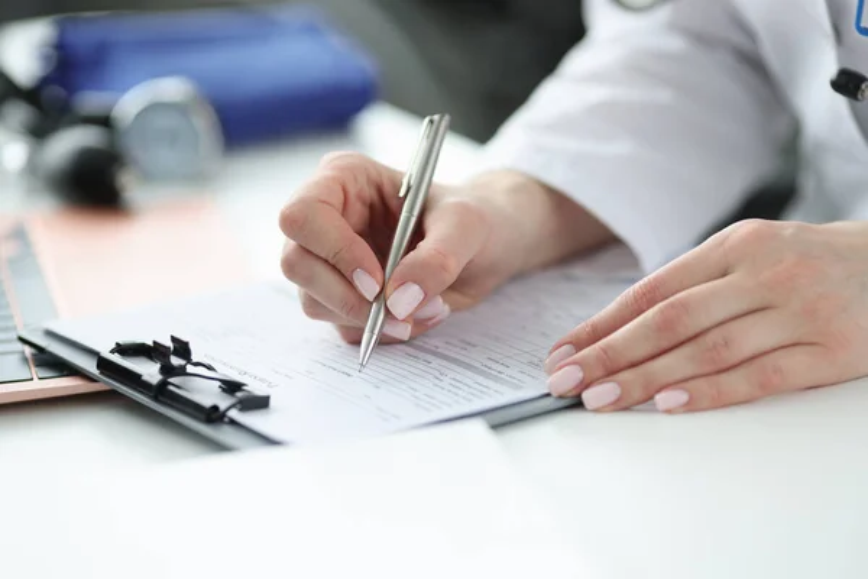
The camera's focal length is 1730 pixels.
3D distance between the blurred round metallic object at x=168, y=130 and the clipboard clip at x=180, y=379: 43.4 cm
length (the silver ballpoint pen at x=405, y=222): 13.3 cm
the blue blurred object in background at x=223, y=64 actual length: 24.6 cm
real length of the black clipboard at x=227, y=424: 26.0 cm
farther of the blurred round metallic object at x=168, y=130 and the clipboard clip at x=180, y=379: The blurred round metallic object
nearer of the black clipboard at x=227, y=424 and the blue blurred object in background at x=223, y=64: The black clipboard
